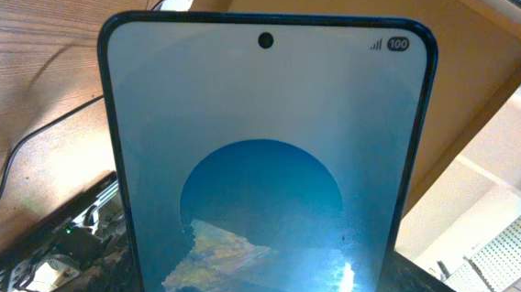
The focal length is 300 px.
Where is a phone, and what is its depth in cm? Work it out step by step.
Location: (267, 104)
Opposite edges: (116, 167), (411, 169)
Apparent span = sqrt((411 - 116)**2 + (169 - 167)**2) = 295 px
Actual span ~ 7.5 cm
Depth = focal length * actual span / apparent span = 300 * 7.5 / 295 = 7.6 cm
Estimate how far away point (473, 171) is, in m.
2.492
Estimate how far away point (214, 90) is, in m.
0.070
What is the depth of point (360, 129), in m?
0.072
